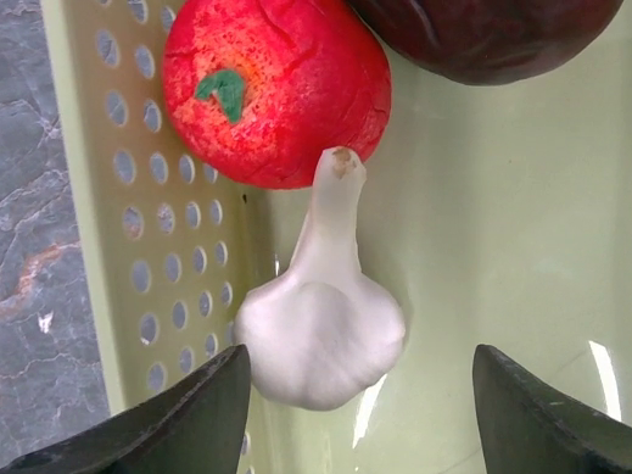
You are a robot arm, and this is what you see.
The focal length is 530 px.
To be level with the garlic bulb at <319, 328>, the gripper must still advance 2.7 centimetres.
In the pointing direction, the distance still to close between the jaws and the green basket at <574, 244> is 5.2 centimetres.
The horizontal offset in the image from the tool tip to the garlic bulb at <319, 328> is 1.5 centimetres to the left.
